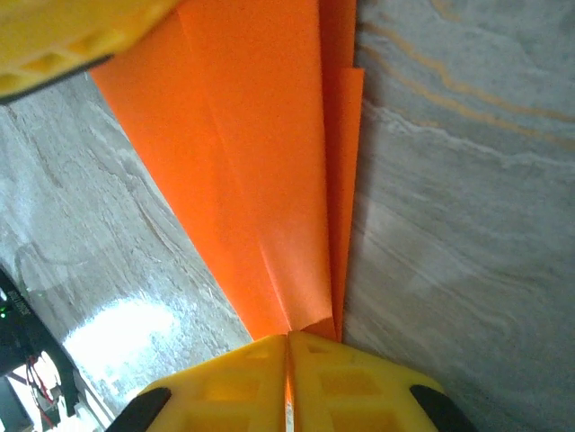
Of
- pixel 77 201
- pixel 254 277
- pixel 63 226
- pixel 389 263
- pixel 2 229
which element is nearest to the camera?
pixel 389 263

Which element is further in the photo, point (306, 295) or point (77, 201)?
point (77, 201)

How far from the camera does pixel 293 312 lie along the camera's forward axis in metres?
0.084

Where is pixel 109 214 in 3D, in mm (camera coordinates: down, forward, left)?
(-1, 148, 76)

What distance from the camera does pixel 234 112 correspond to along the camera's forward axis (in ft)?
0.243

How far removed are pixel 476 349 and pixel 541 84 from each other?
4.4 centimetres

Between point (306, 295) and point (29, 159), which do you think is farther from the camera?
point (29, 159)

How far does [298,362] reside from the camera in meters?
0.073

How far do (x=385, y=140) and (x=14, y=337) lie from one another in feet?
1.292

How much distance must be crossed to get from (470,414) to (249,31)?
0.084 m

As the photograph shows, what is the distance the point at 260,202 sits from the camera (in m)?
0.078

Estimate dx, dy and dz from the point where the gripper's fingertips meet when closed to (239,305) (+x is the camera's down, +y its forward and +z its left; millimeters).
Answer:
(-10, 6, 15)

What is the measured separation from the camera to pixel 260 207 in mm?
78

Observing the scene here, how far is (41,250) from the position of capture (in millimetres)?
239

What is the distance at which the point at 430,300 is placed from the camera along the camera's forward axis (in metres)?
0.065

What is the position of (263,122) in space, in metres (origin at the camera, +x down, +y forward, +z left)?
(-0.019, 0.070, 0.005)

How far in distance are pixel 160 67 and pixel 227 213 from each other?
0.041m

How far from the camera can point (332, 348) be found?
0.258ft

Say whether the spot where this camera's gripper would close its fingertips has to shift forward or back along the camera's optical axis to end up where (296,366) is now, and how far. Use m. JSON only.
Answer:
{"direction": "back", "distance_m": 0.022}

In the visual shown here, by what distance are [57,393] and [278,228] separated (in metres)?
0.343

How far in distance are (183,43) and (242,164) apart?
0.108 ft

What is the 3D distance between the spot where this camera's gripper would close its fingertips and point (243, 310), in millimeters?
17

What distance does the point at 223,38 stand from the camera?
7.1cm

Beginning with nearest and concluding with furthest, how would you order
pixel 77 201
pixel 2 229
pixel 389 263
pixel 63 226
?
1. pixel 389 263
2. pixel 77 201
3. pixel 63 226
4. pixel 2 229

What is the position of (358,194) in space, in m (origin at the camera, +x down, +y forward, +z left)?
(-0.004, 0.068, -0.014)

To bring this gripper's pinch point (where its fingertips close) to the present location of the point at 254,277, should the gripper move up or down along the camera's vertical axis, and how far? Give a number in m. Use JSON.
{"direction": "up", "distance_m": 0.020}

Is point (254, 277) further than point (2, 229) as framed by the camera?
No
